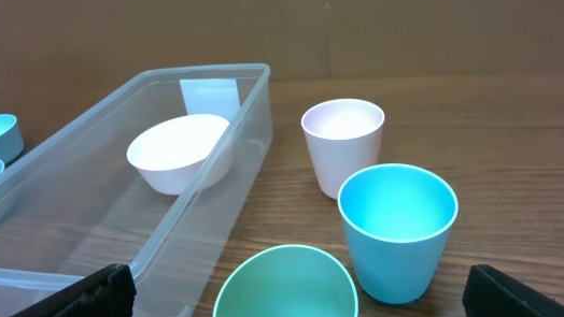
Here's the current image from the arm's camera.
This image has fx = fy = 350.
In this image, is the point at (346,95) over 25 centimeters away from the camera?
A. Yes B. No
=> A. Yes
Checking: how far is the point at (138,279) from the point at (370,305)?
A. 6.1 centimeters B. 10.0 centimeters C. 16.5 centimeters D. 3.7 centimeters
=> C. 16.5 centimeters
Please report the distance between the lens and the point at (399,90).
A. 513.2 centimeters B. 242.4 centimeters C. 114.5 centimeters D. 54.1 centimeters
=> D. 54.1 centimeters
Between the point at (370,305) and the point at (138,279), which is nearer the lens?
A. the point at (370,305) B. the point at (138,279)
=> B. the point at (138,279)
